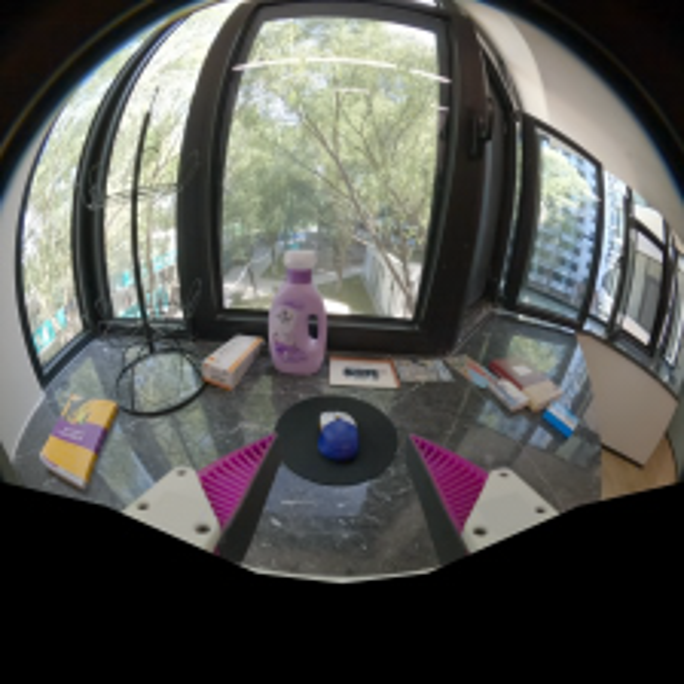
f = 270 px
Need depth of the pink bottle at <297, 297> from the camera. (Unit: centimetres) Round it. 53 centimetres
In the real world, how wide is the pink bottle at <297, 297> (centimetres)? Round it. 12 centimetres
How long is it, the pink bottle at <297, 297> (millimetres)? 267 millimetres
